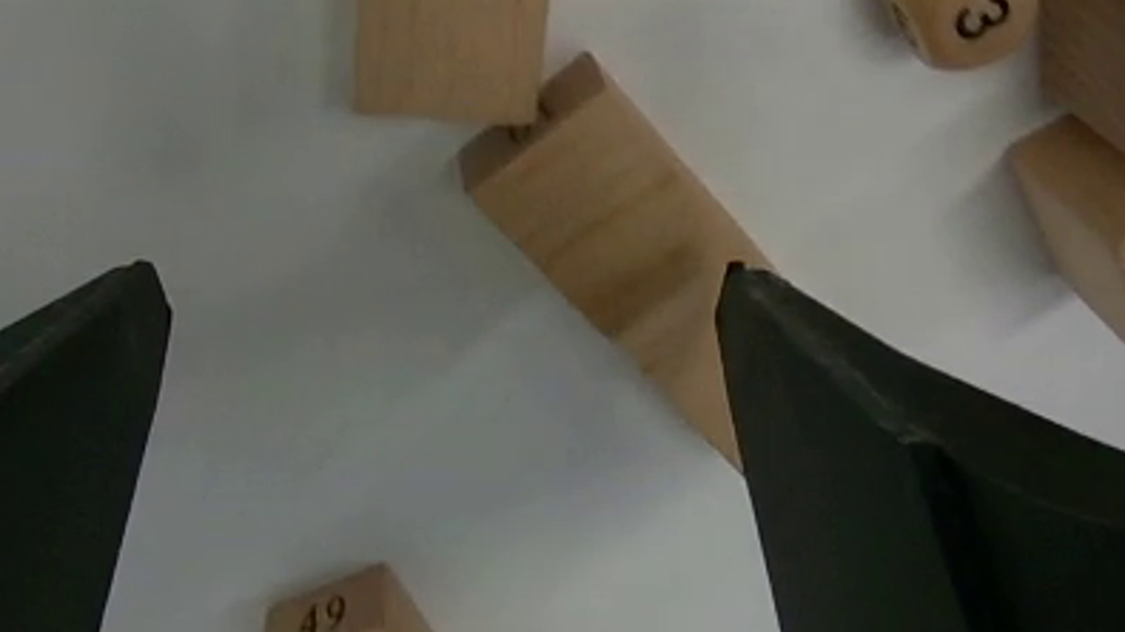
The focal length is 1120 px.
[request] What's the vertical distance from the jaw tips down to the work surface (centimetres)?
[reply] 2.1 cm
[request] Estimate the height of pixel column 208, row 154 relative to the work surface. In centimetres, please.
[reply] 0.0 cm
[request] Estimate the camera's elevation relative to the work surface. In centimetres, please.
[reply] 14.6 cm
